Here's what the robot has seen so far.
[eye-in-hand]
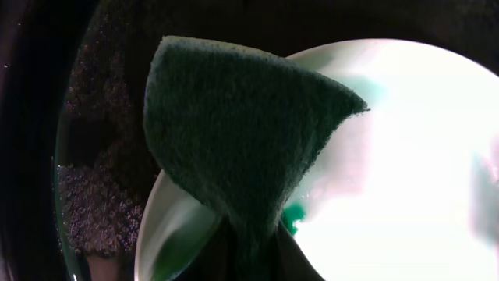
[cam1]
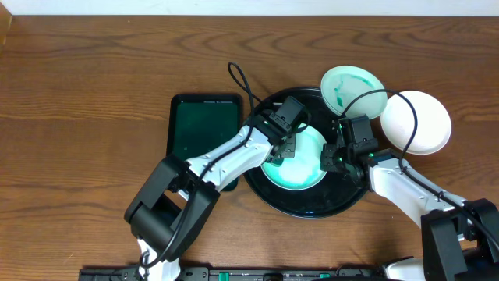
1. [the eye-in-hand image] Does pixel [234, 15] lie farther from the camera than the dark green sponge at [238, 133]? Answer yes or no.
Yes.
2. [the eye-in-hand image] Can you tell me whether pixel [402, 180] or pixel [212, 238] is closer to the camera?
Pixel [212, 238].
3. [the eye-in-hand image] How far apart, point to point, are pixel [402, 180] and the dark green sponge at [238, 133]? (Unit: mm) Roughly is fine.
Around 90 millimeters.
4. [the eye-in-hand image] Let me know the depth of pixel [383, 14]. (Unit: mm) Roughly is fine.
Around 110 millimeters.
